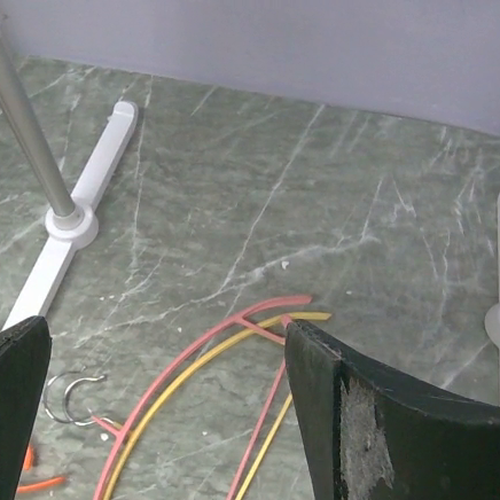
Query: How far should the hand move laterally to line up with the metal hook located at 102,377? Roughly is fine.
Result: 8cm left
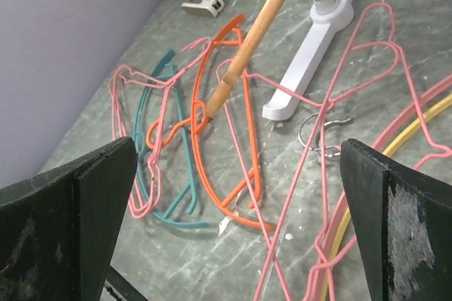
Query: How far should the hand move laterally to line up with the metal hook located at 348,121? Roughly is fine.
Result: 11cm right
